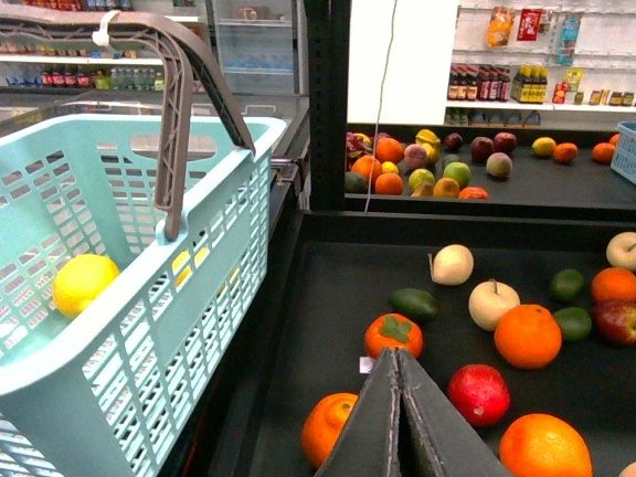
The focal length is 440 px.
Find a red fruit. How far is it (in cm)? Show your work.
Position in the image: (479, 393)
Edges: (459, 369), (501, 418)
Span in the image = √((501 − 459)² + (418 − 369)²) = 65 px
Physical span ≈ 7.9 cm
Distance = focal length × physical span / span in the image = 440 × 7.9 / 65 = 53.5 cm
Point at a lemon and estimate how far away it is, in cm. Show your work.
Position in the image: (85, 283)
Edges: (55, 306), (105, 256)
Span in the image = √((105 − 55)² + (306 − 256)²) = 71 px
Physical span ≈ 7.2 cm
Distance = focal length × physical span / span in the image = 440 × 7.2 / 71 = 44.6 cm
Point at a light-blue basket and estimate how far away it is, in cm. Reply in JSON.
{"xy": [142, 364], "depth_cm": 28.1}
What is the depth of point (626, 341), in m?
0.698
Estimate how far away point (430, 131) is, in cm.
168.6
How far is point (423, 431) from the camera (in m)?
0.073
